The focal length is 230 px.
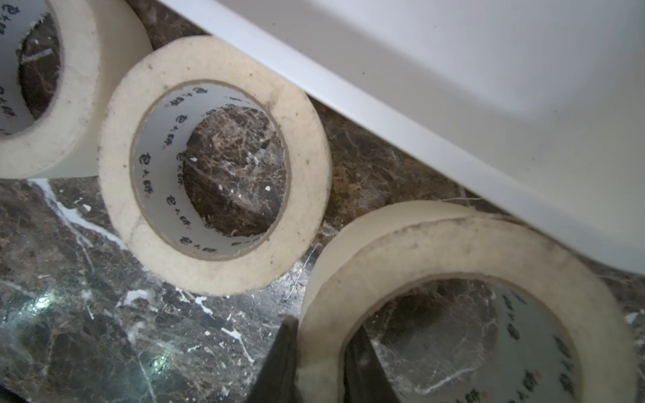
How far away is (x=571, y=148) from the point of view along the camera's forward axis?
0.124m

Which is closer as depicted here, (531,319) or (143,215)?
(531,319)

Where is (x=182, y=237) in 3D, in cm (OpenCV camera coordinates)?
(-7.5, 1.9, 12.2)

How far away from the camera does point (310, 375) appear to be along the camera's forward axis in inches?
3.03

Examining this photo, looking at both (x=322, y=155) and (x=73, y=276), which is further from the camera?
(x=73, y=276)

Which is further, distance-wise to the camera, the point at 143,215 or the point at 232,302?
the point at 232,302

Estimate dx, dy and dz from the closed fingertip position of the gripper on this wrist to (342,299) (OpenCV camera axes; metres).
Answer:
(0.006, -0.021, -0.022)

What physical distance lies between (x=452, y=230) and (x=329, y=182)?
0.181 ft

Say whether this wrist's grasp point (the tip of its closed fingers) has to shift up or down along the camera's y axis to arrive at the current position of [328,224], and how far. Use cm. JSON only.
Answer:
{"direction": "up", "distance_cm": 3.6}

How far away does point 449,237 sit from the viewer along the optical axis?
2.66 inches

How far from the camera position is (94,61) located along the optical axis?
10.7cm

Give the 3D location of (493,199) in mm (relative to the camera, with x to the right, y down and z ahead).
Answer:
(51, 0, 66)

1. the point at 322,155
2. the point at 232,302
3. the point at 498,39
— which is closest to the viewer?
the point at 322,155

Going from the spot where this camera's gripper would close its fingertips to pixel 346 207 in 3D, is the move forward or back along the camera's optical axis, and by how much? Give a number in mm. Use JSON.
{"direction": "forward", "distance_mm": 46}

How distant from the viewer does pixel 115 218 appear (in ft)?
0.377

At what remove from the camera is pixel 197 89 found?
0.362 ft

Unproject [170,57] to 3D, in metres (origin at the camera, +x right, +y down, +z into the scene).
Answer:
(-0.070, -0.061, 0.104)

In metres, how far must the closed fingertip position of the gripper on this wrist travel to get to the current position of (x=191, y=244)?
0.080

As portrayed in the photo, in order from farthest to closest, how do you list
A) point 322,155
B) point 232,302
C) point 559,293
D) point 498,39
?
1. point 232,302
2. point 498,39
3. point 322,155
4. point 559,293

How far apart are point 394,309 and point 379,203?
6.6 centimetres

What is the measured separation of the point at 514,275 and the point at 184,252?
0.446 feet

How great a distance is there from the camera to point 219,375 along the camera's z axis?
0.531 feet

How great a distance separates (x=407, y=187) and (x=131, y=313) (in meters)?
0.208

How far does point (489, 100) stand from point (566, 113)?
4.2 cm

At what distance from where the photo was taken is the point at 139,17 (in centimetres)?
13.8

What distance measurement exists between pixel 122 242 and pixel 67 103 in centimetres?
8.6

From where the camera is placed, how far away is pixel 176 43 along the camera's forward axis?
0.103m
